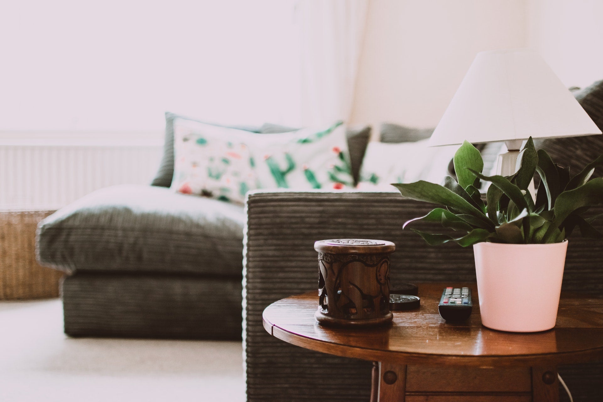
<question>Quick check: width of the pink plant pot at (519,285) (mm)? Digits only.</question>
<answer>134</answer>
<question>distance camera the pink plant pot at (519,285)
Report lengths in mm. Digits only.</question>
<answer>1203</answer>
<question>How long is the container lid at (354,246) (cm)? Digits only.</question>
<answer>12.3</answer>
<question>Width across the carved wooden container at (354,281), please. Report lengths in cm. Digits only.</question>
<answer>10.8</answer>
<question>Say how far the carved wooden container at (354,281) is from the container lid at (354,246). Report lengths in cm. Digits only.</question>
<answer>5.4</answer>
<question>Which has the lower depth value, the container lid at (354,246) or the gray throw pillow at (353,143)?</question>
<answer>container lid</answer>
